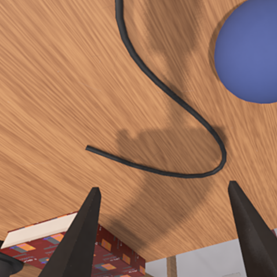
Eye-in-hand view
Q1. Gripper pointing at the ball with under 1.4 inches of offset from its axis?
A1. Nope

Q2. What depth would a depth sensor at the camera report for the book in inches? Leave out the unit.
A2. 10.3

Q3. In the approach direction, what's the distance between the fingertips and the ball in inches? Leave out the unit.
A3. 0.9

